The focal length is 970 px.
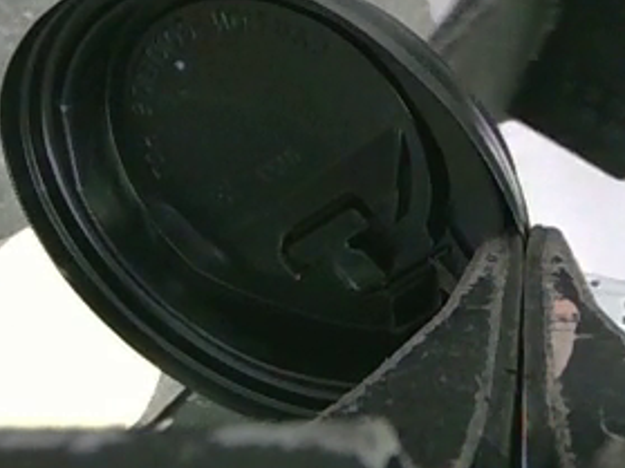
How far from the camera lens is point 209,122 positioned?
166 mm

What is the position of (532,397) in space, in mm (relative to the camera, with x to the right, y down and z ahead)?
(19, 14, 83)

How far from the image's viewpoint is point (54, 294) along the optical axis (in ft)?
1.222

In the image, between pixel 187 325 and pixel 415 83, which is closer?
pixel 415 83

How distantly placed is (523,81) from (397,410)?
19.7cm

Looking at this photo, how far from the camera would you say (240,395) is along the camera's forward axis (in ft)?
0.617

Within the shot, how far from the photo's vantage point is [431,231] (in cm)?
16.0

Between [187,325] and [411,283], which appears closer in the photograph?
[411,283]

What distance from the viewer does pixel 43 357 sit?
14.55 inches

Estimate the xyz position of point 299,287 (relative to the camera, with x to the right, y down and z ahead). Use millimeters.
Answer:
(-2, 9, 185)

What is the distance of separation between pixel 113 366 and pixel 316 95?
0.261m

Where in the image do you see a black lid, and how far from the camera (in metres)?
(240, 178), 0.173 metres

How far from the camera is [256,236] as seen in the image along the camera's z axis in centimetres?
18.1

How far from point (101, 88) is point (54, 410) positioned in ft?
0.729

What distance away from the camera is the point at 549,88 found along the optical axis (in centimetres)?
26.3

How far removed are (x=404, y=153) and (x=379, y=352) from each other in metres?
0.048

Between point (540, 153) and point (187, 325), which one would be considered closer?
point (187, 325)

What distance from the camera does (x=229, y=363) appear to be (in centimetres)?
18.9
